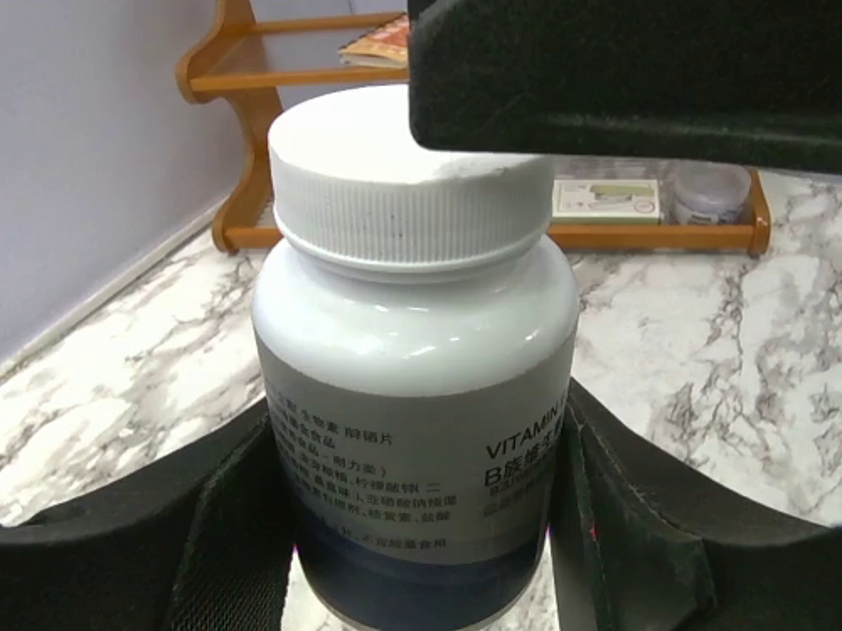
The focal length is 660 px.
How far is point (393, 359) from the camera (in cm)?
8.3
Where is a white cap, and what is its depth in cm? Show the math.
Position in the image: (373, 201)
Edge pixels: (273, 178), (553, 178)
Span in the image = 553 - 273 = 280 px
Actual span ≈ 3.5 cm
Distance = focal length × actual span / span in the image = 660 × 3.5 / 280 = 8.2 cm
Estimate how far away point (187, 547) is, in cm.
7.7
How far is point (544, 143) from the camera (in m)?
0.064
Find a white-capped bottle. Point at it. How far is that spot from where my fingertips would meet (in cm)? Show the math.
Where the fingertips would meet: at (427, 392), depth ≈ 14.9 cm
White-capped bottle: at (416, 305), depth ≈ 8.4 cm
Forward = object depth - fingertip depth = 8.4 - 14.9 = -6.5 cm
Right of the fingertips ≈ 0.2 cm
Down from the fingertips ≈ -1.9 cm
Distance = √(forward² + right² + down²) = √((-6.5)² + 0.2² + (-1.9)²) = 6.8 cm
